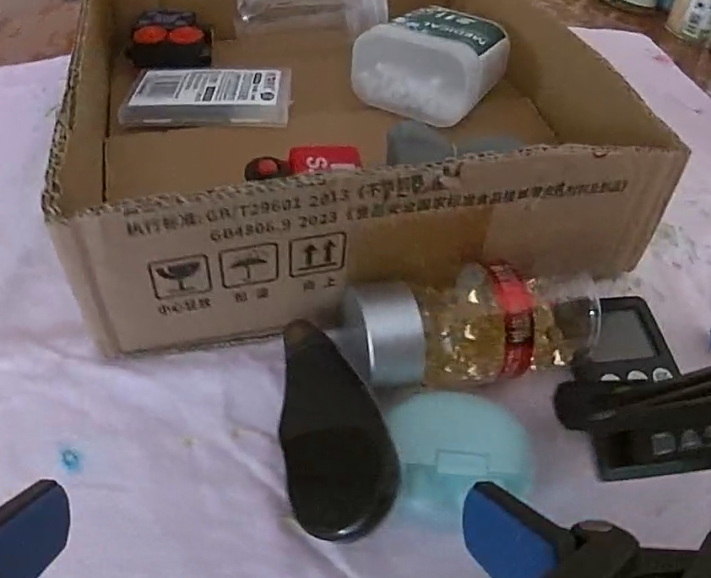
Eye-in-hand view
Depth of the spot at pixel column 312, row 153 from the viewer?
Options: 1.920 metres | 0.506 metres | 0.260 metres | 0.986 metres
0.260 metres
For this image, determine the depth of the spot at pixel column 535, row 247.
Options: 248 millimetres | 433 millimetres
248 millimetres
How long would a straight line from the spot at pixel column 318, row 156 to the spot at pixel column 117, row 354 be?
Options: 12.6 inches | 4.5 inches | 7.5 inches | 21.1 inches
4.5 inches
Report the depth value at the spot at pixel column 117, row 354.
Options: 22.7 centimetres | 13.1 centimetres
22.7 centimetres
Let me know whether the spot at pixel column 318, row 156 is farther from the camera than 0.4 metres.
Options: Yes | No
No
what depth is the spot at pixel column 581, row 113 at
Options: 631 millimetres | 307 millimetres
307 millimetres
